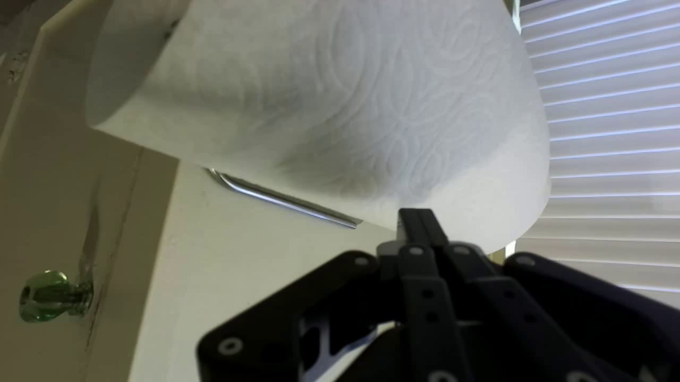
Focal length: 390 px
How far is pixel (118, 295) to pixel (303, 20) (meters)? 0.186 meters.
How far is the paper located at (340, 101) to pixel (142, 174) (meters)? 0.160 meters.
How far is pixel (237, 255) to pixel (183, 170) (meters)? 0.062 meters.
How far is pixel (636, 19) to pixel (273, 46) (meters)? 0.445 meters.
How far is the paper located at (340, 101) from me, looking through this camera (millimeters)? 132 millimeters.
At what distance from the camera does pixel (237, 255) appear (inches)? 9.5 inches.
